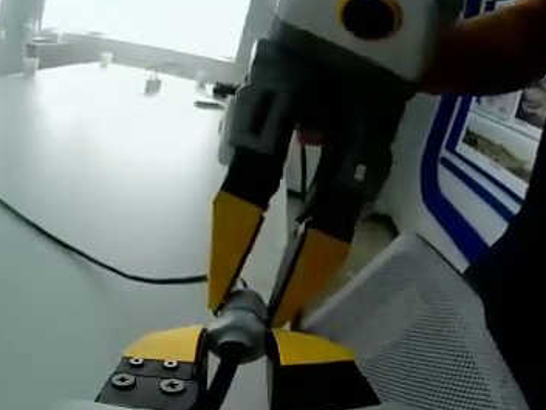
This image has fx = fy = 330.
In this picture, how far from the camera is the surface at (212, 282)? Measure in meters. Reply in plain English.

In this image, the depth of the surface at (212, 282) is roughly 0.127 m.

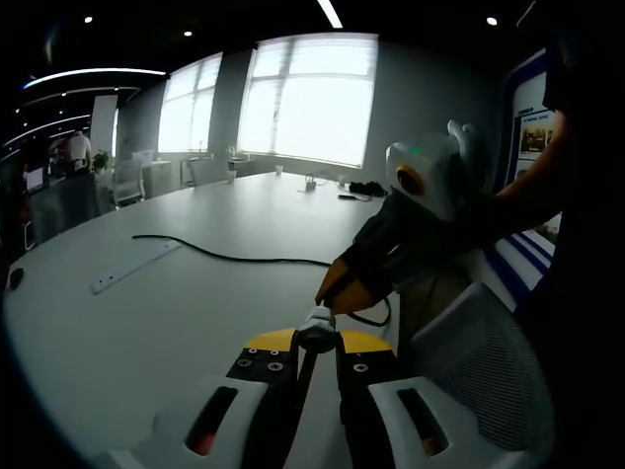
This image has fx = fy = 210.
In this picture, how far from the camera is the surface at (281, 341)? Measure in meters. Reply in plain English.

In this image, the depth of the surface at (281, 341) is roughly 0.096 m.

